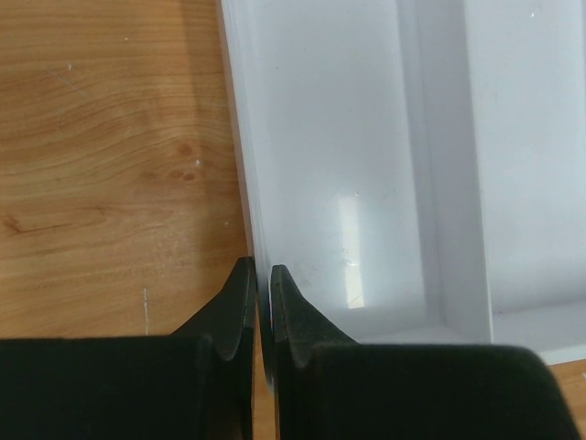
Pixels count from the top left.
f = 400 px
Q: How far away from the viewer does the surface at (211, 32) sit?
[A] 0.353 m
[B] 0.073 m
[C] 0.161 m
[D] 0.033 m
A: C
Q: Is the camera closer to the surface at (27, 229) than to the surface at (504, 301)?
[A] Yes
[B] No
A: A
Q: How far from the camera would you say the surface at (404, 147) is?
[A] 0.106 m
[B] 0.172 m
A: B
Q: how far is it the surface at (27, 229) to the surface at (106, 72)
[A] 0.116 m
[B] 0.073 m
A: B
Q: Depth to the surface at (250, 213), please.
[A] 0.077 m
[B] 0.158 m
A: B
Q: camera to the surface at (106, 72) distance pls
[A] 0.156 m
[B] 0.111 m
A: A
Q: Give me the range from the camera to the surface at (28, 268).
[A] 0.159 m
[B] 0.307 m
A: A
